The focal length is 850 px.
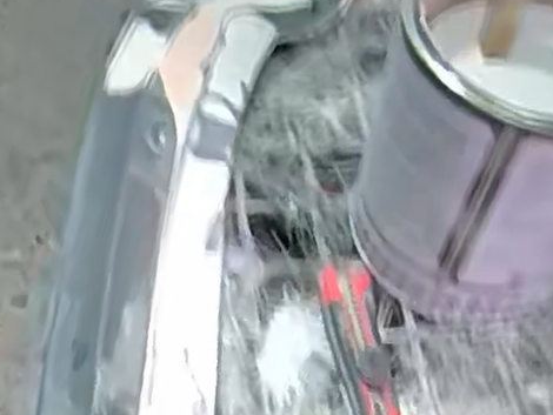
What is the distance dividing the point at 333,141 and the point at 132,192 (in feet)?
0.639

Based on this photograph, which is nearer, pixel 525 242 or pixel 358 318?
pixel 525 242

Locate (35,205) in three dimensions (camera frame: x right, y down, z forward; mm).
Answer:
(-426, -4, 1484)

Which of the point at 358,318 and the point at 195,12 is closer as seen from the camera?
the point at 358,318

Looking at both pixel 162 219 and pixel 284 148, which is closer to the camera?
pixel 162 219

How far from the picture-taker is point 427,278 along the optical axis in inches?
22.11

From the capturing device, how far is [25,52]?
1.656 m

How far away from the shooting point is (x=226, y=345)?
0.559 metres

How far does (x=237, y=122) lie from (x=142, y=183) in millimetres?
101

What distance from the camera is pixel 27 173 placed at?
4.983ft

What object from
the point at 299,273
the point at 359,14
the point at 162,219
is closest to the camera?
the point at 162,219

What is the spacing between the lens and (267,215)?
0.628m

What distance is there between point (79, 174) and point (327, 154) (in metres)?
0.208

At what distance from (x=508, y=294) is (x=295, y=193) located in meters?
0.171

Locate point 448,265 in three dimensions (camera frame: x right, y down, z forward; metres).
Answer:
(0.109, 0.037, 0.546)

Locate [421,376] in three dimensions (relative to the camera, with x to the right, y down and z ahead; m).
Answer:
(0.096, 0.112, 0.567)

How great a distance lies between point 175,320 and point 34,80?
3.954 feet

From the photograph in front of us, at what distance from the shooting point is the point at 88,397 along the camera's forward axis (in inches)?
18.88

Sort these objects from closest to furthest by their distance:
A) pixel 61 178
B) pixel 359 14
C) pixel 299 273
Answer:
pixel 299 273, pixel 359 14, pixel 61 178

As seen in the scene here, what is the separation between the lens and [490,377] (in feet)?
1.876

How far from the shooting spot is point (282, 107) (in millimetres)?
691

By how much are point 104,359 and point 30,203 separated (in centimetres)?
106.0

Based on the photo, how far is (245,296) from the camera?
1.907 ft
